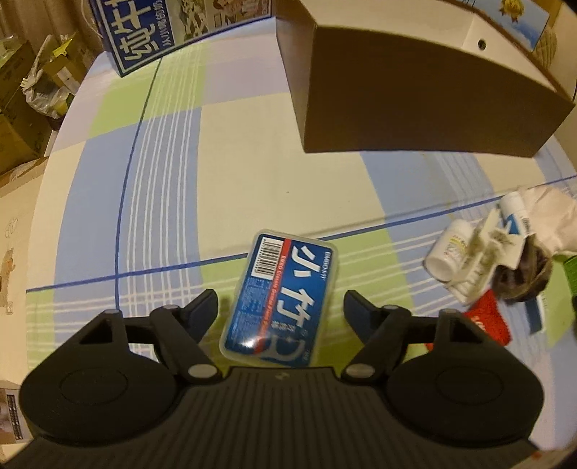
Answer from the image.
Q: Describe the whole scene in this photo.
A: A black gripper reaches over a table covered with a pale checked cloth in blue, green and cream, towards a small blue and red item with a barcode. A brown open box stands behind it, and a pile of assorted small items lies on the right. Some more clutter can be seen beyond the table's edge at the upper left.
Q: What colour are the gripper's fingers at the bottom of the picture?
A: Black
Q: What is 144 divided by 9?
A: 144 divided by 9 is 16.
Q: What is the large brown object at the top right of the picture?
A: An open box
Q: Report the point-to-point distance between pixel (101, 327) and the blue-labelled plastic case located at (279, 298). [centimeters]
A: 9.8 cm
